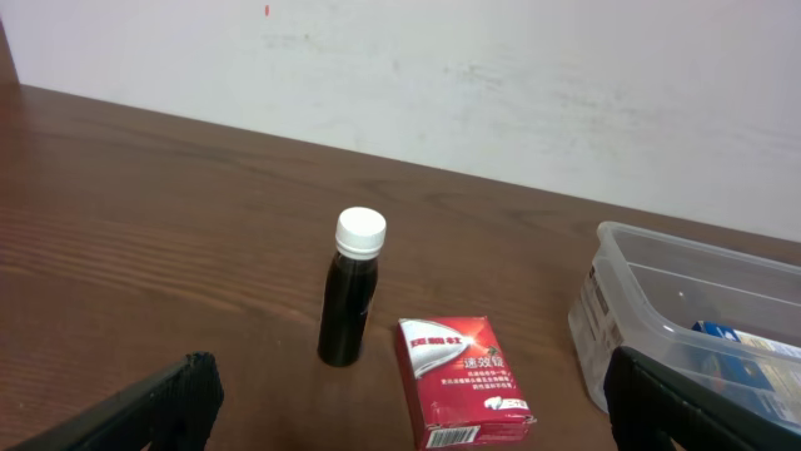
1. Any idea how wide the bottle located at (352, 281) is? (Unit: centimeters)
2.9 centimeters.
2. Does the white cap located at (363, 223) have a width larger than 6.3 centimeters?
No.
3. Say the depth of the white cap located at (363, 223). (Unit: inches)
9.4 inches.
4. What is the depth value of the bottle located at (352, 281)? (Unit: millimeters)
250 millimeters.
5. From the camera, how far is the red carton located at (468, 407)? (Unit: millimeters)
244 millimeters.
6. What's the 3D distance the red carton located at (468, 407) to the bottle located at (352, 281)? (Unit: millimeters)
104 millimeters.
